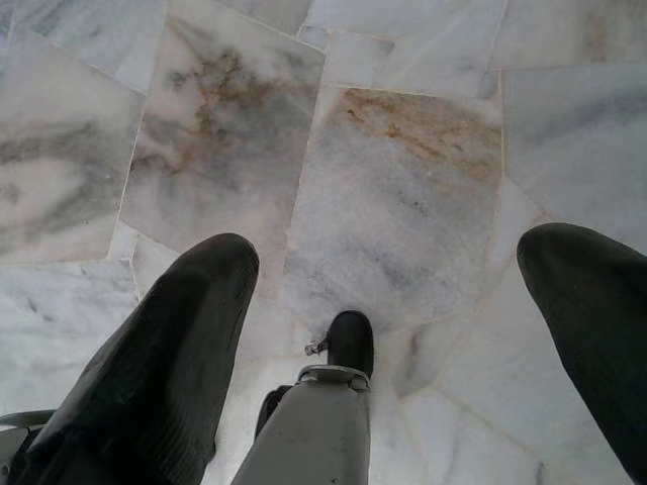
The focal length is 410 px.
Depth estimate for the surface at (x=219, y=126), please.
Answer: 69.9 cm
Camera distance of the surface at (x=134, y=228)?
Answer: 71.0 cm
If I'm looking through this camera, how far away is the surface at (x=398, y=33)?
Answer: 66.9 cm
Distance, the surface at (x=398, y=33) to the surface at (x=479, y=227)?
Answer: 34.5 cm
